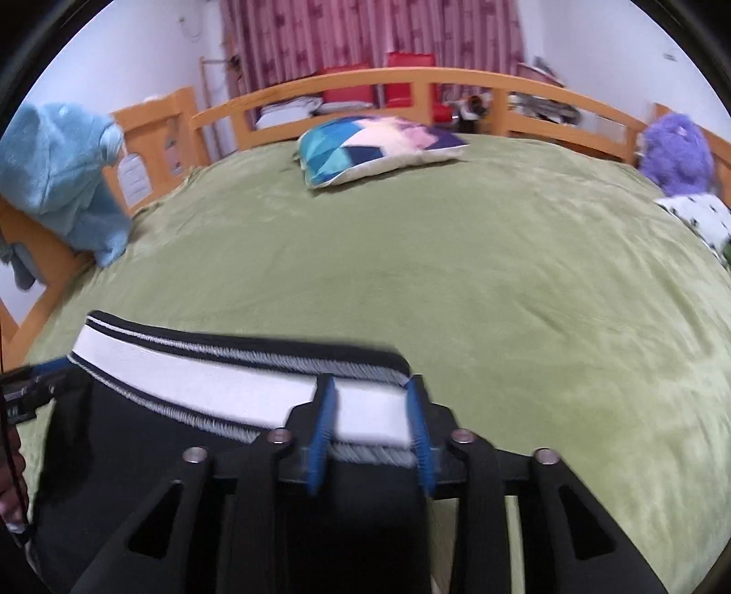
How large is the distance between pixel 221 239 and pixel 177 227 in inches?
8.10

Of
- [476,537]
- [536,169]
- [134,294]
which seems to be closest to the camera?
[476,537]

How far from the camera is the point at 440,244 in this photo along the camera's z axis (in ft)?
1.021

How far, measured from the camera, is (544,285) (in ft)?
0.818

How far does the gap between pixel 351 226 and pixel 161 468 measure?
335 mm

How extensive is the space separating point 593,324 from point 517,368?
4.16 inches

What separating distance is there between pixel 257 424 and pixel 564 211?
0.505m

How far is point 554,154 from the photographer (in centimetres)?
64.9

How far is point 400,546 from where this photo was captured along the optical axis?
0.256ft

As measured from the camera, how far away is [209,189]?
65.0 cm

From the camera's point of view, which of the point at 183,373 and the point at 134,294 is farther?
the point at 134,294

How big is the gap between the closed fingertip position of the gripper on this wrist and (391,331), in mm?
100

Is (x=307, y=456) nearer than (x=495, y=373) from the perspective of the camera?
Yes

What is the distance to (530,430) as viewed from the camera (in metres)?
0.151

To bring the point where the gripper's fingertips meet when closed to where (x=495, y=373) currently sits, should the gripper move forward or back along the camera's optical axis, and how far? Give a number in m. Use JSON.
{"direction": "forward", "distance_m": 0.057}

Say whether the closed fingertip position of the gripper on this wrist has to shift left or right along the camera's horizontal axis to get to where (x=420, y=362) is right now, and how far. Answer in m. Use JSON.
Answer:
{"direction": "right", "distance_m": 0.034}

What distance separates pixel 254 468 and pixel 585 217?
53.7cm

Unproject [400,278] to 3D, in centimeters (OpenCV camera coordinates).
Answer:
(2.8, -3.2, 27.3)

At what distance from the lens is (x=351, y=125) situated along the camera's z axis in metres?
0.494

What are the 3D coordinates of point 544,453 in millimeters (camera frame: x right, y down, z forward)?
(53, 44, 67)

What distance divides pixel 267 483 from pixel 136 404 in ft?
0.413

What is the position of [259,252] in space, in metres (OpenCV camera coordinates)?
(-0.145, -0.076, 0.339)

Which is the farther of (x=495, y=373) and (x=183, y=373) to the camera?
(x=495, y=373)

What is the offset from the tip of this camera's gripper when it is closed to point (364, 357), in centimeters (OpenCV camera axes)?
(-0.4, -1.6, -0.5)

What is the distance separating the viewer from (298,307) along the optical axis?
0.841 feet

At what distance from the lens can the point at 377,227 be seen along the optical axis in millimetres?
353

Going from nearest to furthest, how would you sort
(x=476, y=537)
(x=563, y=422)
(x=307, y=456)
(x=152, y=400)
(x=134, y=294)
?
(x=476, y=537) < (x=307, y=456) < (x=152, y=400) < (x=563, y=422) < (x=134, y=294)
